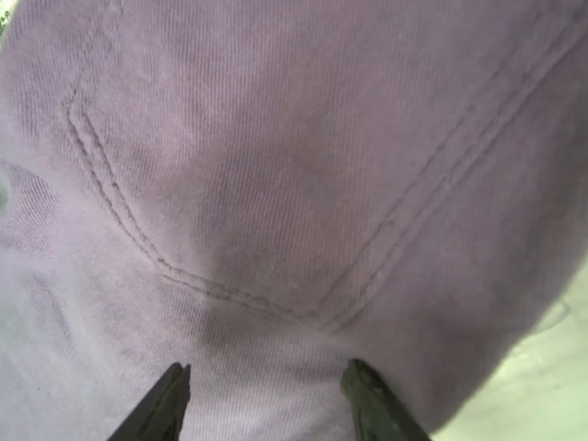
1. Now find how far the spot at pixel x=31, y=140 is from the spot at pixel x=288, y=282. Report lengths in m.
0.11 m.
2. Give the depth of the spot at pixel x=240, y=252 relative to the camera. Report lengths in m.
0.10 m.
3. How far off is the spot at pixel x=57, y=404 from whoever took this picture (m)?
0.14 m.
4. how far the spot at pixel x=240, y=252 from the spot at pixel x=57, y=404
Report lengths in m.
0.14 m.
